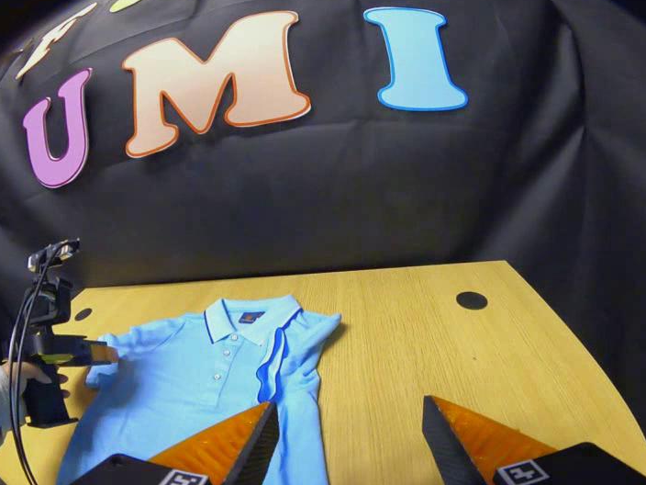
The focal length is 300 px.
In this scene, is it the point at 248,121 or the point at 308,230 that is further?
the point at 308,230

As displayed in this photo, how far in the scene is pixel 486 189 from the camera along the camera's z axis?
531 millimetres

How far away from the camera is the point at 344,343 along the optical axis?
0.385 meters

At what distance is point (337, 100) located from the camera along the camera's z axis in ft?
1.499

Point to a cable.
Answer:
[14, 401]

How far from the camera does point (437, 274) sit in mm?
533

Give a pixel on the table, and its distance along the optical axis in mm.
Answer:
[494,374], 283 mm

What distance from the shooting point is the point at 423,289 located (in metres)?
0.490

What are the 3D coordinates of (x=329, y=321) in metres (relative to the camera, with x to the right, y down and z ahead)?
(0.009, 0.123, 0.388)

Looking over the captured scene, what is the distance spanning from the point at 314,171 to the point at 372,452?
48.0cm

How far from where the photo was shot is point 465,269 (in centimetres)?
53.8

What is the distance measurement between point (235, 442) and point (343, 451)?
0.668 ft

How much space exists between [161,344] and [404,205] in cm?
52.0

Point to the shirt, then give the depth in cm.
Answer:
[191, 383], 32.2 cm

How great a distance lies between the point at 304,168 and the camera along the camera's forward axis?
19.88 inches

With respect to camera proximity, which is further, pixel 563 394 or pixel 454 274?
pixel 454 274

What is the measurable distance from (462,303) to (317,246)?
29.5 cm

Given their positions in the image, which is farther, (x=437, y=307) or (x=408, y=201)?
(x=408, y=201)

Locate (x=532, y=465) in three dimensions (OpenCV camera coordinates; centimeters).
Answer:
(6.6, 7.7, 4.7)

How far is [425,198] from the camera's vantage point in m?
0.534
